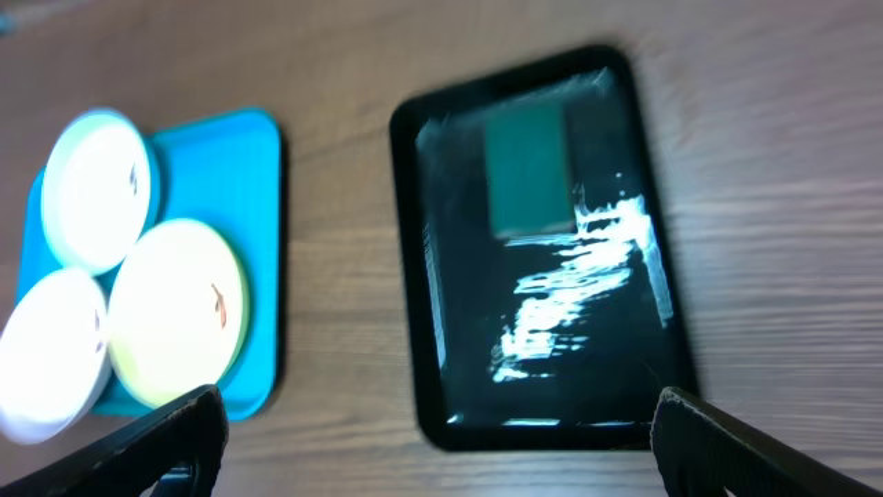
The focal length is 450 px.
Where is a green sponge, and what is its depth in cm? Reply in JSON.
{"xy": [526, 144], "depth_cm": 32.6}
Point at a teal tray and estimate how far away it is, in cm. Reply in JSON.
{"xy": [218, 152], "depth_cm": 48.3}
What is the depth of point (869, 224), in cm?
27.3
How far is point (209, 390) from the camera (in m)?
0.090
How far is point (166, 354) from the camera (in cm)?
46.2
